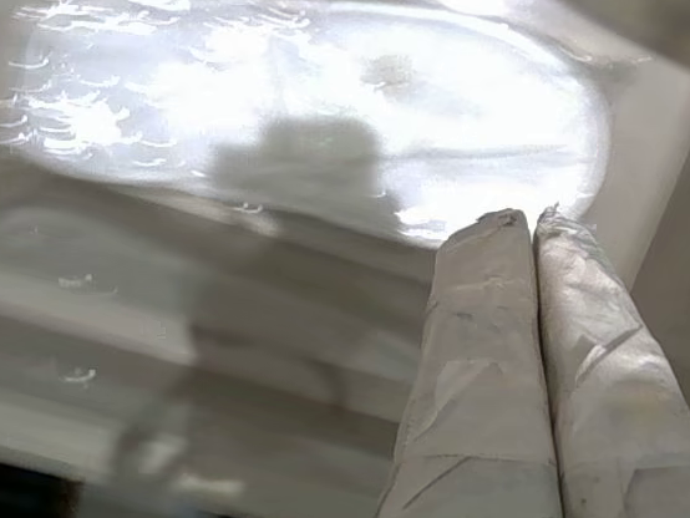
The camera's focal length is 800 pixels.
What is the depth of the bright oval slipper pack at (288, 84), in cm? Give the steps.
Actual size ≈ 27.7 cm
Edges: (15, 18), (605, 161)
Apparent size = √((605 − 15)² + (161 − 18)²) = 607 px
Depth = focal length × actual size / apparent size = 800 × 27.7 / 607 = 36.5 cm
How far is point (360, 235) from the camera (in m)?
0.396
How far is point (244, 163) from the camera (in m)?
0.373
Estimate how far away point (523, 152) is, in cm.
37.8
